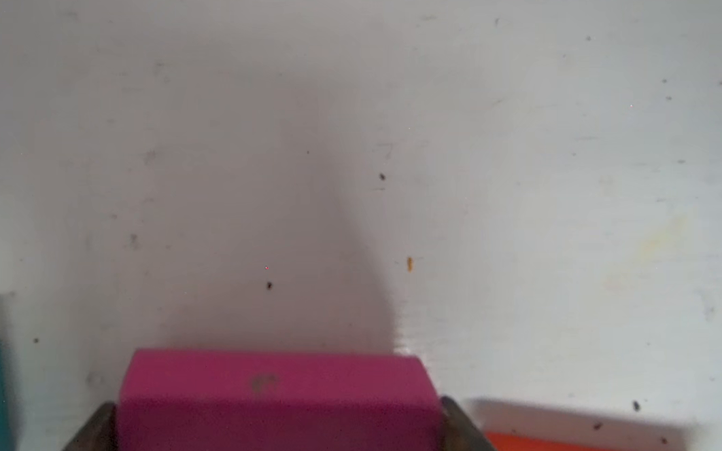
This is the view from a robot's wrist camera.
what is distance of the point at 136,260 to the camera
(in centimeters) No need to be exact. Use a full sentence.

The estimated depth of the point at 136,260 from the camera is 9 centimeters.

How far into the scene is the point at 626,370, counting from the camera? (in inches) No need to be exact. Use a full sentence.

Measured from the camera, the point at 626,370 is 5 inches away.

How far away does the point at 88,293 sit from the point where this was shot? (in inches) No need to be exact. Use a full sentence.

In camera coordinates, the point at 88,293 has a depth of 4 inches.

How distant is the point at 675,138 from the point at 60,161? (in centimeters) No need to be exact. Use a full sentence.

The distance separating the point at 60,161 and the point at 675,138 is roughly 13 centimeters.

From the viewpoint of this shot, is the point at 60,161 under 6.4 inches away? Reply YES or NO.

YES.

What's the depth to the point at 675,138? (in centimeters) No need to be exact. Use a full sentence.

Measured from the camera, the point at 675,138 is 12 centimeters away.

